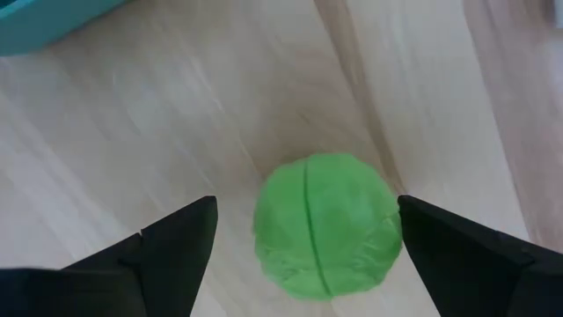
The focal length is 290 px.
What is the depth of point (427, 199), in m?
0.120
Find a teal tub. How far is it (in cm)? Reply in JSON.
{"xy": [38, 21], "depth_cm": 7.5}
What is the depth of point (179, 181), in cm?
11.8
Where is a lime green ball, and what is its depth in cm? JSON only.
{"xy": [327, 220], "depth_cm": 8.4}
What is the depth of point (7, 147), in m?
0.113
